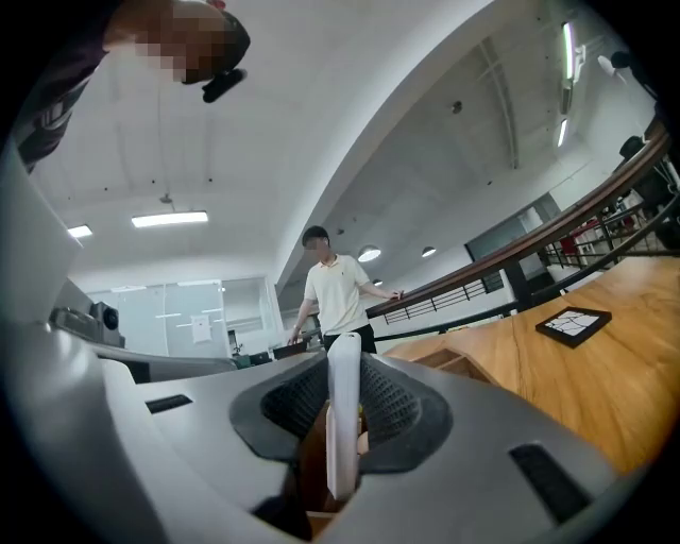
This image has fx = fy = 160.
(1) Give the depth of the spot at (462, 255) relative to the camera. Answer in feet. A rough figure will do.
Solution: 17 ft
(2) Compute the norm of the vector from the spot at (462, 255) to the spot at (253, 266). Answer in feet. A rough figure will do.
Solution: 23 ft
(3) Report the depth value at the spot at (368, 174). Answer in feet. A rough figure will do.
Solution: 10 ft
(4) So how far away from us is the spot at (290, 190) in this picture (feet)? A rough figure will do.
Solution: 8 ft
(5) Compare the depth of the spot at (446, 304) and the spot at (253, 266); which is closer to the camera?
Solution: The spot at (253, 266)
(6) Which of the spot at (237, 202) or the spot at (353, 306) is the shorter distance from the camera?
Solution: The spot at (353, 306)
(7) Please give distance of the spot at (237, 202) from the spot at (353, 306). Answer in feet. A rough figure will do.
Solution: 11 ft
